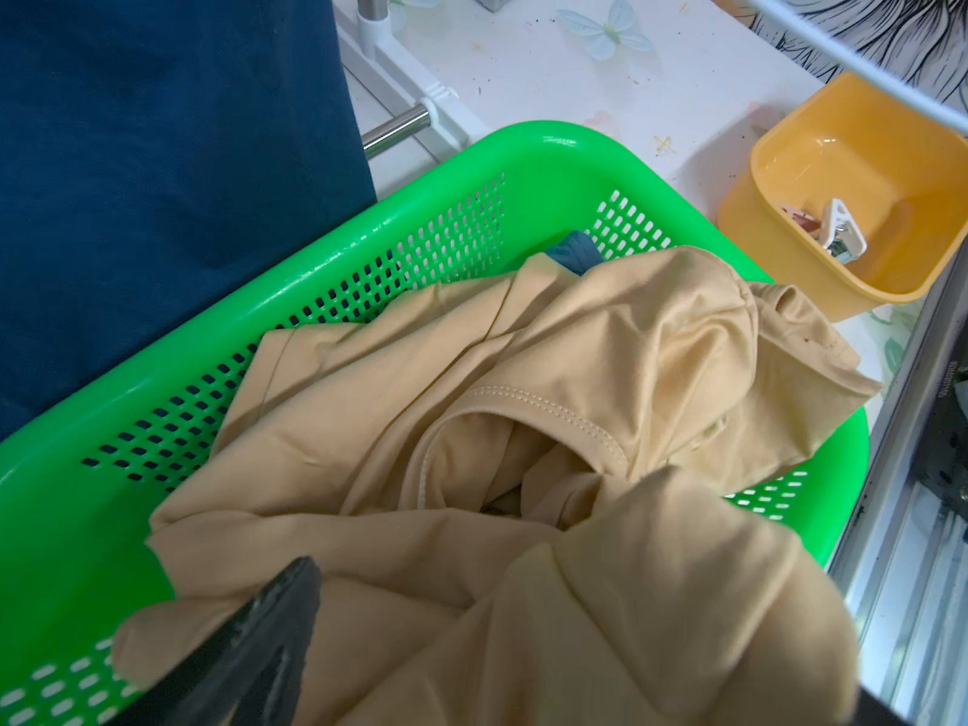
Measured sideways from the fingers, the position of the basket at (49, 565) is 19.0 cm to the left.
Measured from the camera, the basket at (49, 565) is 16.7 cm away.
